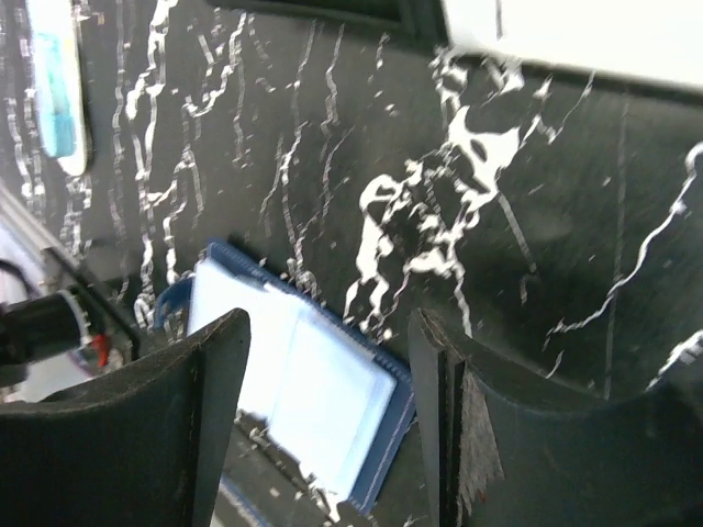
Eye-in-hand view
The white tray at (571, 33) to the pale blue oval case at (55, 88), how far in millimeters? 394
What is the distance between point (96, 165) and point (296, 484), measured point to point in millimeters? 301
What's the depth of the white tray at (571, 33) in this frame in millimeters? 104
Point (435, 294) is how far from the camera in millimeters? 186
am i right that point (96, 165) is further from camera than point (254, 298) Yep
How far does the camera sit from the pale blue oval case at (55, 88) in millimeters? 349
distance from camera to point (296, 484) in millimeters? 293
